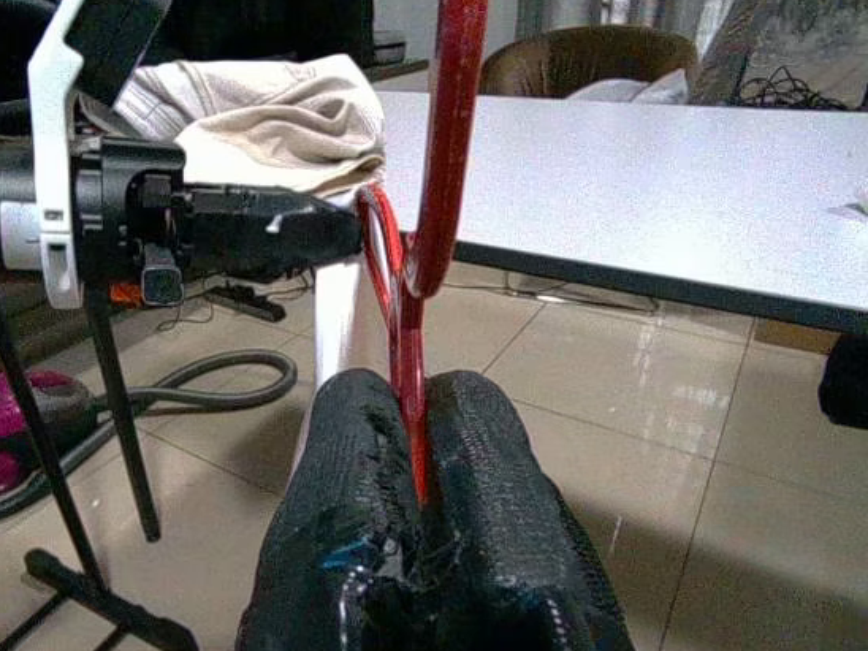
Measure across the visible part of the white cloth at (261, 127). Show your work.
True size ≈ 28.6 cm
Edge pixels: (139, 133), (384, 123)
Size in pixels = √((384 − 139)² + (133 − 123)²) = 245 px
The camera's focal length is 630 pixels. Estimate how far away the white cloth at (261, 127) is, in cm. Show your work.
Depth = focal length × true size / size in pixels = 630 × 28.6 / 245 = 73.5 cm
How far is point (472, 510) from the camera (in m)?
0.07
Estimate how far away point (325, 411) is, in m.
0.08
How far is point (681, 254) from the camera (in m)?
0.46
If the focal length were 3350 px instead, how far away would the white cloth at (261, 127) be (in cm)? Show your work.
Depth = focal length × true size / size in pixels = 3350 × 28.6 / 245 = 391.1 cm
